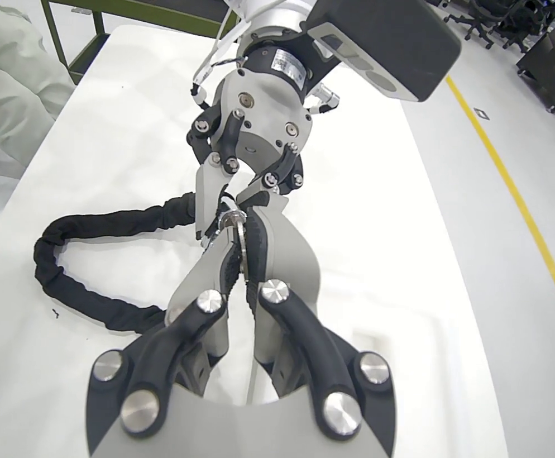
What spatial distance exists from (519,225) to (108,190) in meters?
2.010

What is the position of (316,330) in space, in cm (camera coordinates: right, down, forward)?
(1.0, 2.9, 7.5)

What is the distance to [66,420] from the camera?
207mm

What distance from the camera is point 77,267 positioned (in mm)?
266

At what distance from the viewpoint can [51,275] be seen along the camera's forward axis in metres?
0.241

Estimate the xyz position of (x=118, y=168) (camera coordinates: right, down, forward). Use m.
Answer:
(-0.213, -0.080, 0.334)

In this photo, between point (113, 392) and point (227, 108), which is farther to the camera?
point (227, 108)

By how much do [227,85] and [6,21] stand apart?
73.1 cm

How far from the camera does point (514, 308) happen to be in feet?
4.081

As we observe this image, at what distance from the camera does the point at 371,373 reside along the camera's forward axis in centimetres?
6.9

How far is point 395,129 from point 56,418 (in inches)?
25.09

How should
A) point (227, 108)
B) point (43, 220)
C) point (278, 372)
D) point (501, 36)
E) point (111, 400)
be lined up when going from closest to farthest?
point (111, 400), point (278, 372), point (227, 108), point (43, 220), point (501, 36)

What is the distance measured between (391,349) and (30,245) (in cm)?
40.5

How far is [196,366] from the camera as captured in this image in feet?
0.256

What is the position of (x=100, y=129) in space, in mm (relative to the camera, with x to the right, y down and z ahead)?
(-257, -144, 356)

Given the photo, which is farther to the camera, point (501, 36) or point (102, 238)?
point (501, 36)

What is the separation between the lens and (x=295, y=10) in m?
0.215

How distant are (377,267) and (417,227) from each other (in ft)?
0.363

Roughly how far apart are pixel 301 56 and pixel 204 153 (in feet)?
0.375

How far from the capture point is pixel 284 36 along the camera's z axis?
0.199 metres

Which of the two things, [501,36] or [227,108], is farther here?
[501,36]

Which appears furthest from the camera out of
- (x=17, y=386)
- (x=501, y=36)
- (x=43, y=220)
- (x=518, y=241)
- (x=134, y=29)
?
(x=501, y=36)

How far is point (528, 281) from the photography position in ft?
4.456
